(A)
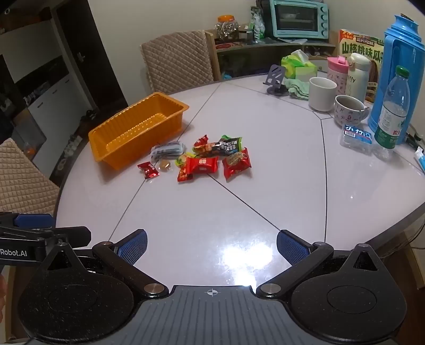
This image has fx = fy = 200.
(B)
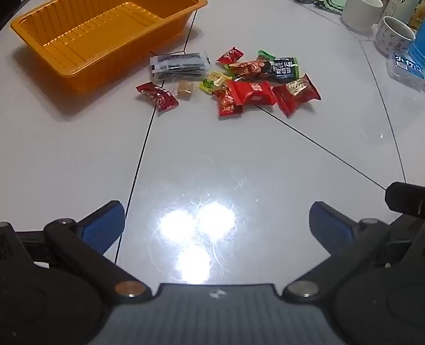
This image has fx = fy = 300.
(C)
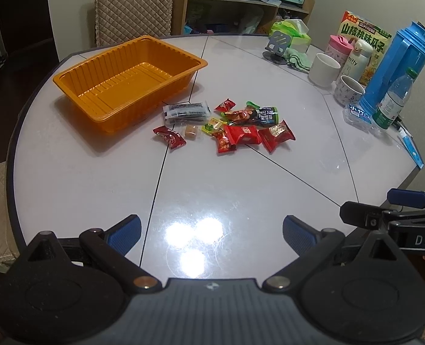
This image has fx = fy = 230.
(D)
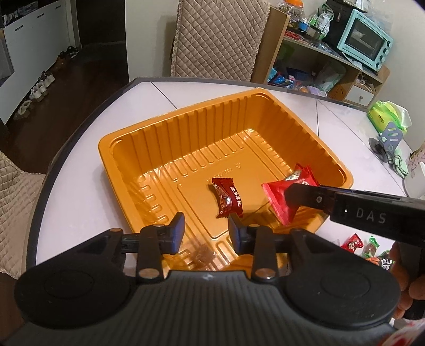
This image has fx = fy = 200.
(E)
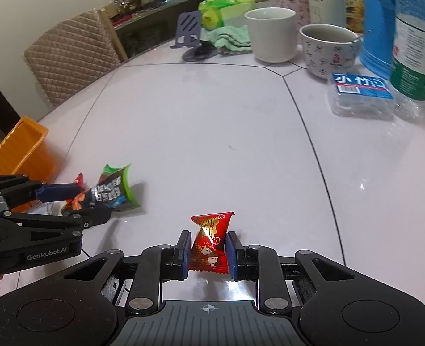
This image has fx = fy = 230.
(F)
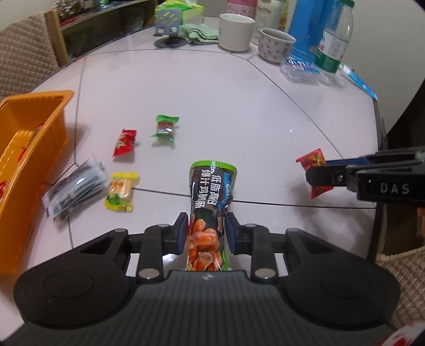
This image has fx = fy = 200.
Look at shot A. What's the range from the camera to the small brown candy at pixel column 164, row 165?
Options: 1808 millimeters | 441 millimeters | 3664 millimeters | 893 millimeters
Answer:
441 millimeters
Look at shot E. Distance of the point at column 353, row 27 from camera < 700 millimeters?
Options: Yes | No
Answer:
Yes
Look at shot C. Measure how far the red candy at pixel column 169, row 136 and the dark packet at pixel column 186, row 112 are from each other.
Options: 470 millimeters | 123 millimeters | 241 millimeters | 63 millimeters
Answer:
63 millimeters
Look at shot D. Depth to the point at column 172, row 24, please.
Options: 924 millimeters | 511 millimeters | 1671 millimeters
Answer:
924 millimeters
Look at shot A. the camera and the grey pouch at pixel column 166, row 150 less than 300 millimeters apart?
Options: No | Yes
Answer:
No
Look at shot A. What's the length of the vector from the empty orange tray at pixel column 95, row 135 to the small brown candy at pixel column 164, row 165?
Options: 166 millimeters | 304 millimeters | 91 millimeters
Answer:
304 millimeters
